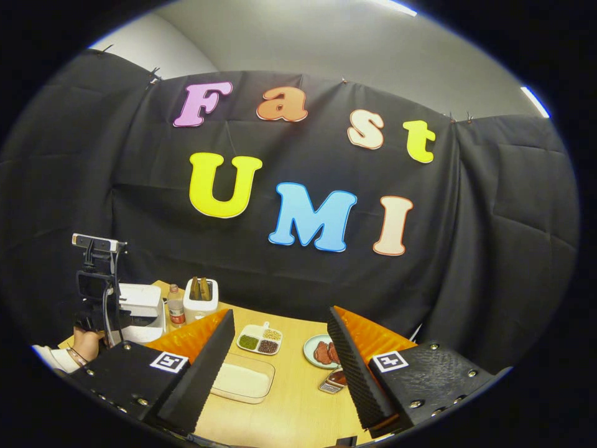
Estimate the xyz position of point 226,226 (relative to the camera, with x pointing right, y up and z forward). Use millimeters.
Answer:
(-308, -13, 823)

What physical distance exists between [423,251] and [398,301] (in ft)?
1.037

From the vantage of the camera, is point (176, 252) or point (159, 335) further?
point (176, 252)

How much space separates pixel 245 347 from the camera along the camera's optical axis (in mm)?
556

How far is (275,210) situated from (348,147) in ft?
1.468

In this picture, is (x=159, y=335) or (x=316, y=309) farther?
(x=316, y=309)

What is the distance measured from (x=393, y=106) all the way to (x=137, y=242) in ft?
5.064

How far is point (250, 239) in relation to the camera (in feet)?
2.746

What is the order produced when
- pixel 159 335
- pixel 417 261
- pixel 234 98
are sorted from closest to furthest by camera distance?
pixel 159 335
pixel 234 98
pixel 417 261

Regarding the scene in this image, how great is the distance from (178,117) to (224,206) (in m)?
0.581

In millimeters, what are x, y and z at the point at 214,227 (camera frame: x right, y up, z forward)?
(-366, -16, 818)

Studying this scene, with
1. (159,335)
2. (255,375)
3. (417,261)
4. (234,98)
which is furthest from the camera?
(417,261)

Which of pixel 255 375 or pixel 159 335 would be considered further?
pixel 255 375

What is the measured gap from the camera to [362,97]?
0.777 meters

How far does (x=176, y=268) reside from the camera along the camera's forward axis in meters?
0.825

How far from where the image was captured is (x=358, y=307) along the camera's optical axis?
2.903 ft

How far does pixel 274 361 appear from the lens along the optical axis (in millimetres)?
522

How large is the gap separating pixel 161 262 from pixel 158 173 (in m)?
0.502

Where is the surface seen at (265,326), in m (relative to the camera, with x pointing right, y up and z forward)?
(-0.124, -0.468, 0.701)

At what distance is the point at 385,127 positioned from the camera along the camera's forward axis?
2.611 feet

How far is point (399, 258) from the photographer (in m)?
0.854

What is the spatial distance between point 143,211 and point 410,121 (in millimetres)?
1442

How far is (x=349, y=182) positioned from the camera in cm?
82.3
